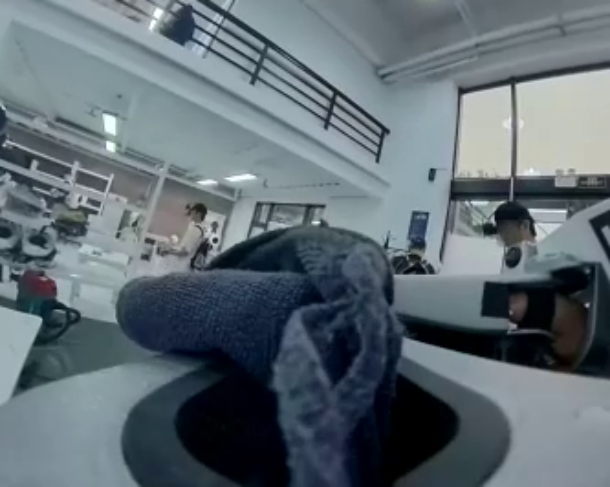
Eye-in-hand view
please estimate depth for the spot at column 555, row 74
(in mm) 2654 mm
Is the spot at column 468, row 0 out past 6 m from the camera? no
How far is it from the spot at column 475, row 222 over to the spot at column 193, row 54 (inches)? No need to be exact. 163 in
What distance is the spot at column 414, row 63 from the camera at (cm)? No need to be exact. 390 cm
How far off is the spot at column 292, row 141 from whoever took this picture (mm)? 3297 mm
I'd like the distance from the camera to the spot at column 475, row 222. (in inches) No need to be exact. 138 in
